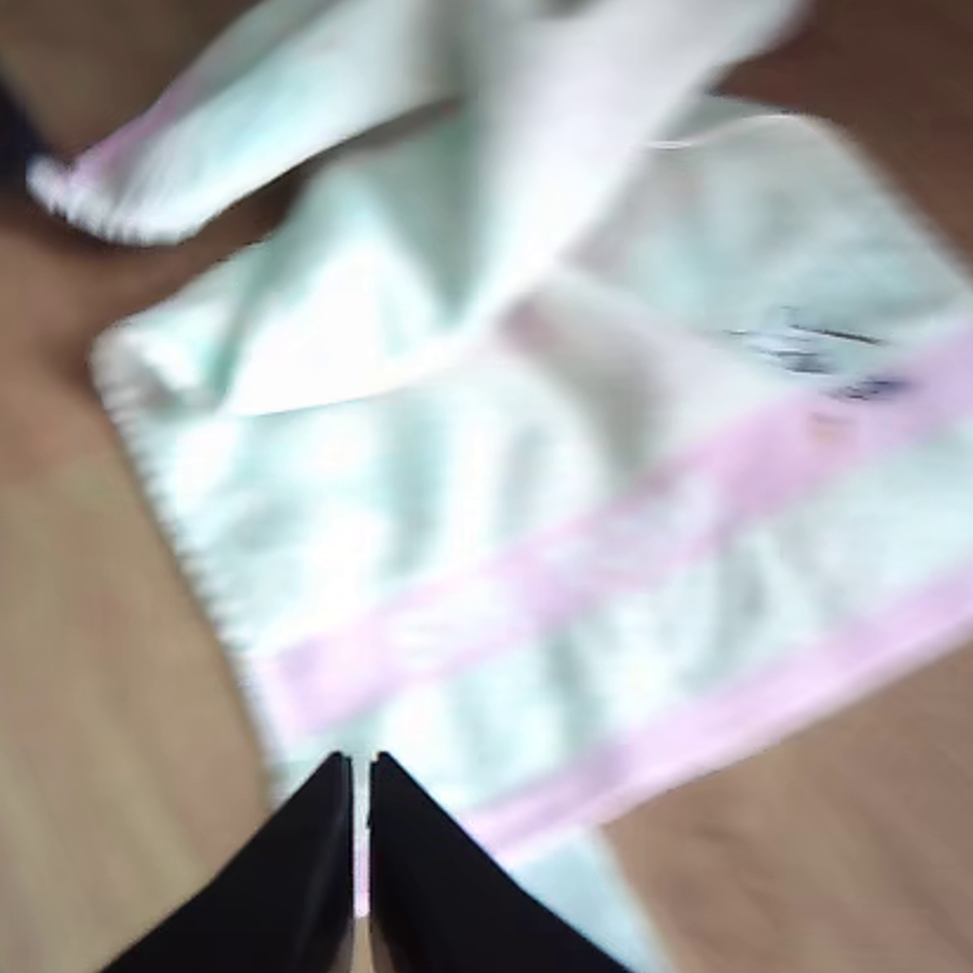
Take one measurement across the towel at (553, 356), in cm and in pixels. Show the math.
Actual size ≈ 21.7 cm
Edge pixels: (181, 558), (879, 180)
Apparent size = √((879 − 181)² + (558 − 180)²) = 794 px
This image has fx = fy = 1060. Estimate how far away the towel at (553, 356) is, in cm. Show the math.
Depth = focal length × actual size / apparent size = 1060 × 21.7 / 794 = 29.0 cm
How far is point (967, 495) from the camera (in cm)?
25.1
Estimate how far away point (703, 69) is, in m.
0.277
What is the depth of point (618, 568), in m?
0.250
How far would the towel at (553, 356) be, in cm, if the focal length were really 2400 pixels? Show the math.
Depth = focal length × actual size / apparent size = 2400 × 21.7 / 794 = 65.6 cm
